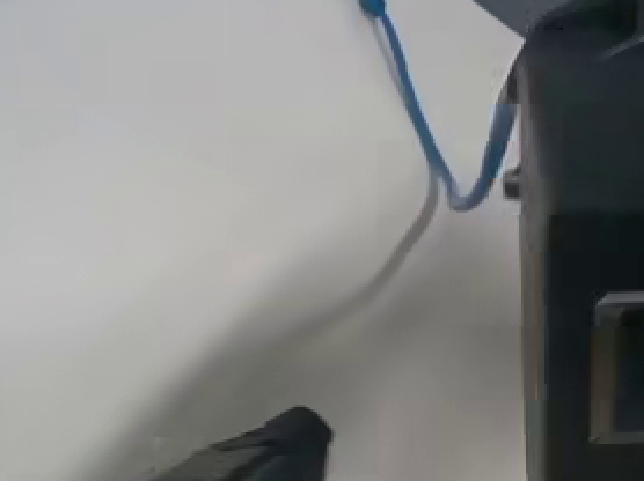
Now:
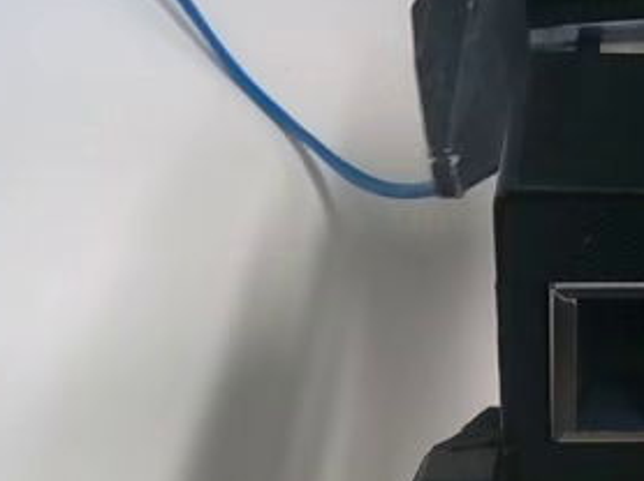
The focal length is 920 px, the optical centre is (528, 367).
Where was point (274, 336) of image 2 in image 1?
[394, 402]
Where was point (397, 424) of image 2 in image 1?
out of view
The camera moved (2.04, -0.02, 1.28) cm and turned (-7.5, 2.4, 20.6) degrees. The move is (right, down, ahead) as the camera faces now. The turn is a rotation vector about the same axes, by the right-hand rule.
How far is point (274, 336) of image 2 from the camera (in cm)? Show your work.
Same point in image 1: (394, 402)
Lens distortion: small
Without the rotation = (394, 402) rotated by (7.5, -2.4, -20.6) degrees = (355, 336)
Parallax in x = 355 - 274 = 81 px
Pixels from centre = 355 - 528 = -173 px
Depth = (focal length * move right - pixels from centre * move ahead) / parallax = (920 * 2.04 - (-173) * 1.28) / 81 = (1876.8 - (-221.44)) / 81 = 2098.24 / 81 = 25.9 cm
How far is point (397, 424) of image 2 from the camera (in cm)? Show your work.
Same point in image 1: out of view, so can't triangulate
Depth by eye ~ 24.7 cm
